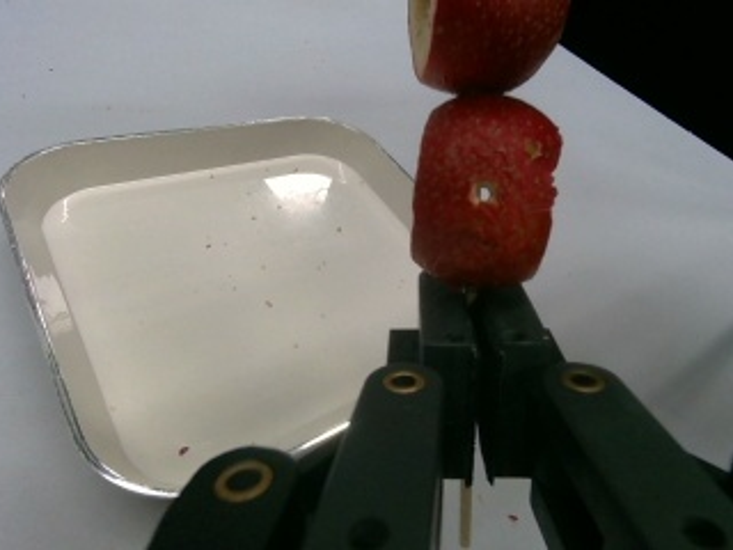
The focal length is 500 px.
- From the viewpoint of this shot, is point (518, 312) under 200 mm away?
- yep
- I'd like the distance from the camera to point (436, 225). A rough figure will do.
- 82 mm
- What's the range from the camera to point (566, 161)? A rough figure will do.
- 320 mm
